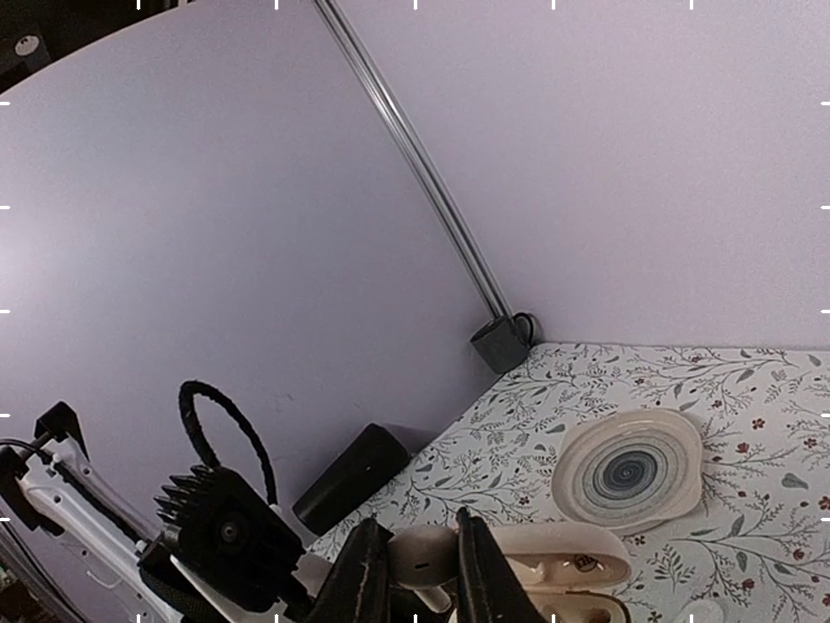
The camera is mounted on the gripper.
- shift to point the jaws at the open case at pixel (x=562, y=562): 3.6 cm to the right; 1.4 cm down
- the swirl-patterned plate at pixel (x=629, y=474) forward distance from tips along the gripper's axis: 25.7 cm
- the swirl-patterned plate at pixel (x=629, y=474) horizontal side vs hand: right
